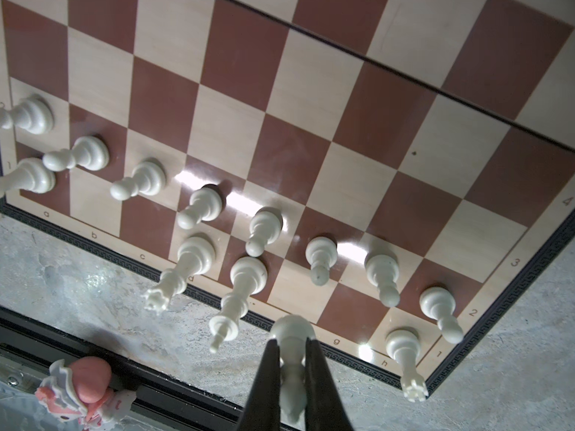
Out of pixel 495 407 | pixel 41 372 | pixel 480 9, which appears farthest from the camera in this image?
pixel 41 372

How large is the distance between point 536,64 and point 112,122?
177 mm

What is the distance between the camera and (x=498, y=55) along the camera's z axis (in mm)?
88

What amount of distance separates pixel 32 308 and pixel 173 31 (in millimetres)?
234

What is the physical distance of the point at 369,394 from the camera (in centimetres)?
18.2

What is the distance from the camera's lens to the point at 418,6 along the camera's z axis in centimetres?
8.7

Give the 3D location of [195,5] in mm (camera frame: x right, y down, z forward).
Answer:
(-36, -77, 98)

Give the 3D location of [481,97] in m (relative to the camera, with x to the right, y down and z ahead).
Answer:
(0.074, -0.042, 0.093)

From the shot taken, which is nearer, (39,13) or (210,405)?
(39,13)

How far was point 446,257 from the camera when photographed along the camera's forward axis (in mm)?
119

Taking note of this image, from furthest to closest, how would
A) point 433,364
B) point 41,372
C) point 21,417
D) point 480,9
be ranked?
point 21,417 > point 41,372 > point 433,364 > point 480,9

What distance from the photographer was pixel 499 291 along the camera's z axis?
12.0 centimetres

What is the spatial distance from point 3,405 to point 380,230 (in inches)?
15.41

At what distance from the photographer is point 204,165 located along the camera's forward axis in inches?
4.80

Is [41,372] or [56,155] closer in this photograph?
[56,155]

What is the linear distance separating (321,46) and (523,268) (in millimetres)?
129

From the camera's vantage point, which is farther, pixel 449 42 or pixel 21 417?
pixel 21 417

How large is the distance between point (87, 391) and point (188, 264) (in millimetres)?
138

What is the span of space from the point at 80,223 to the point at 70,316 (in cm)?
10.2

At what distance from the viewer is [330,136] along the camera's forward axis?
0.11m

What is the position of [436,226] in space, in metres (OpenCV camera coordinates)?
(0.068, 0.004, 0.114)

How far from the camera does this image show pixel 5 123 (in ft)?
0.37

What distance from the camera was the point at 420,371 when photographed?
14.7cm
